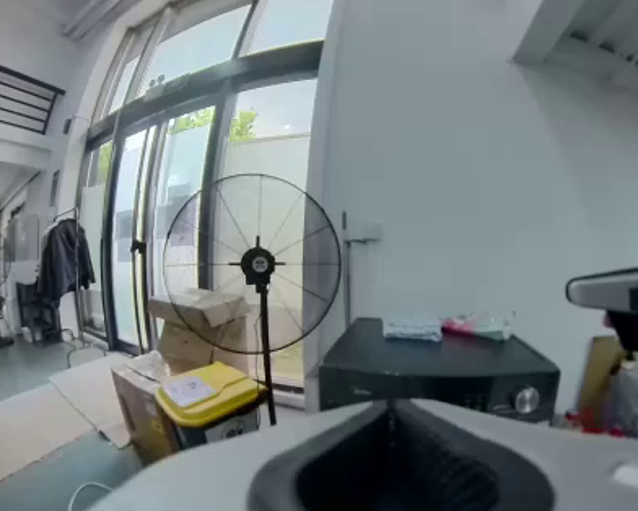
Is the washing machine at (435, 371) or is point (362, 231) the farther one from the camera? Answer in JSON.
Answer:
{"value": "point (362, 231)"}
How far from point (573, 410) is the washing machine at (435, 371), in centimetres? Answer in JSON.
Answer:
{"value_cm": 140.6}
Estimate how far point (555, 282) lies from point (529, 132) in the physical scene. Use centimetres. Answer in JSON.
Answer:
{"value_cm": 82.5}
